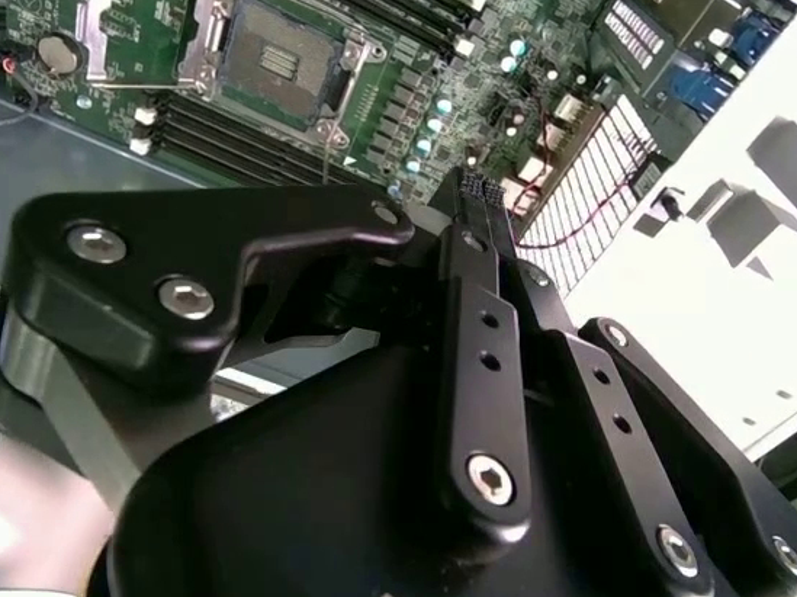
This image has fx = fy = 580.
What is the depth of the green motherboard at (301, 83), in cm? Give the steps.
Physical span ≈ 31.4 cm
Edges: (32, 83), (579, 83)
Span in the image = 579 - 32 = 547 px
Distance = focal length * physical span / span in the image = 580 * 31.4 / 547 = 33.3 cm
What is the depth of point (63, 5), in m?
0.306
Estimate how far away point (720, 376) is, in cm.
47.8
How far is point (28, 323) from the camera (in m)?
0.073
